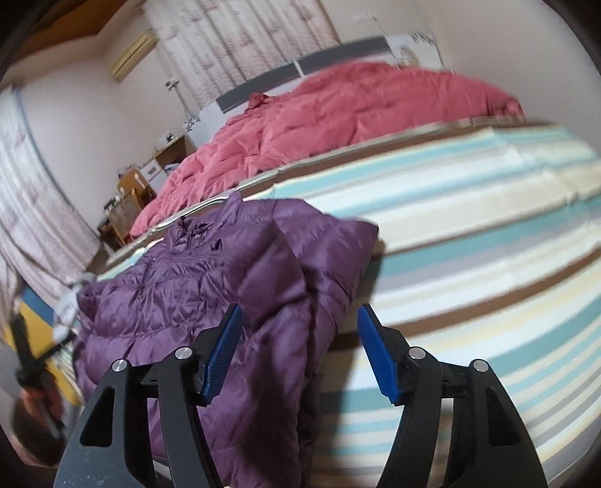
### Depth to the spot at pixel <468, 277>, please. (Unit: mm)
About 158 millimeters from the camera.

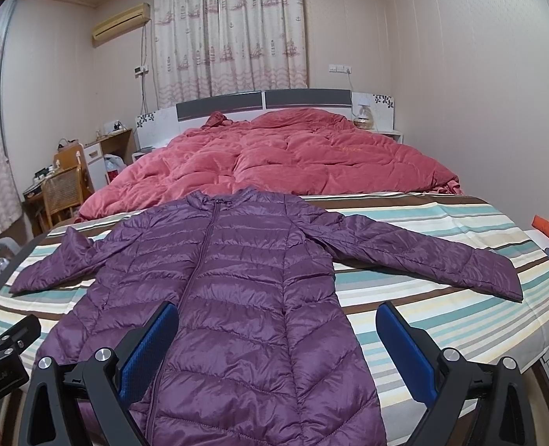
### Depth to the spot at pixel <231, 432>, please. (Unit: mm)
About 146 millimeters from the camera.

